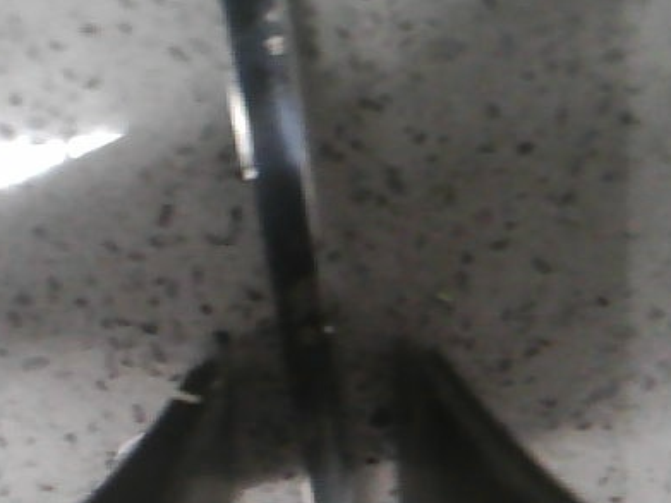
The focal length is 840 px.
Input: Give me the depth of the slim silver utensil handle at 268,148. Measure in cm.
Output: About 11.2 cm.
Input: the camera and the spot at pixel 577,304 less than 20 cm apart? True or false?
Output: True
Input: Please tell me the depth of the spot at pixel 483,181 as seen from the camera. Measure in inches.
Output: Maybe 4.6 in.
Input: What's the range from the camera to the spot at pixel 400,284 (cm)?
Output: Estimated at 12.2 cm.
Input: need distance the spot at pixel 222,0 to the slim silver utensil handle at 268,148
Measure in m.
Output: Around 0.020 m.
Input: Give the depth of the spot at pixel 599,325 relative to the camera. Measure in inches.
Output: The camera is 5.0 in from the spot at pixel 599,325.
